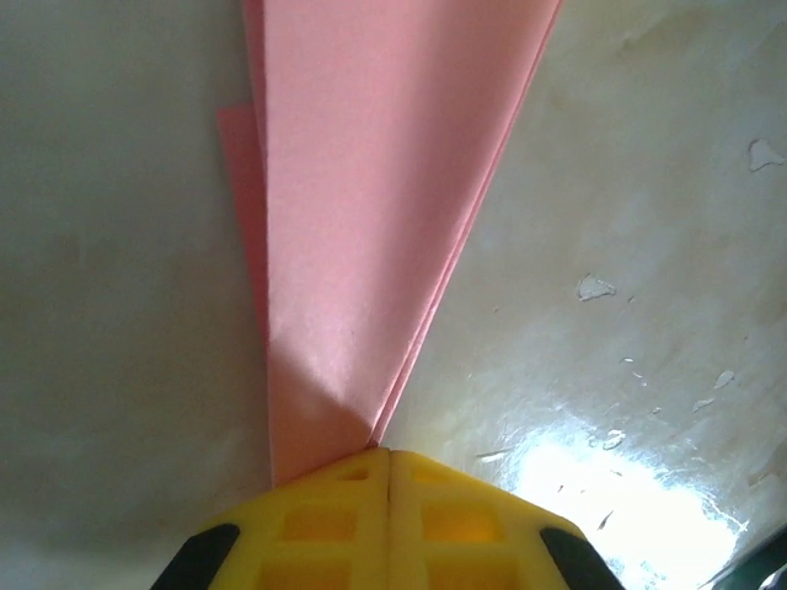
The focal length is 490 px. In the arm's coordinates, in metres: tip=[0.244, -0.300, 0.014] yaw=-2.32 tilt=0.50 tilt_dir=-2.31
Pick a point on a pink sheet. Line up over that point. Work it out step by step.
Pink sheet: at (386, 101)
Going straight down, the gripper lands at: (385, 469)
Error right in the picture ≈ 0.001 m
Error up in the picture ≈ 0.066 m
Picture right, in the arm's axes = (cos(yaw), sin(yaw)) = (cos(-2.32), sin(-2.32)) = (-0.681, -0.732)
Picture up, in the arm's axes = (-sin(yaw), cos(yaw)) = (0.732, -0.681)
Move = error right × picture right + error up × picture up = 0.001 × (-0.681, -0.732) + 0.066 × (0.732, -0.681) = (0.048, -0.046) m
Goal = tip + move = (0.244, -0.300) + (0.048, -0.046) = (0.292, -0.346) m
Length of the move = √(0.048² + (-0.046)²) = 0.066 m
Lined up before moving (within 0.02 m)? 0.066 ≥ 0.02, so no
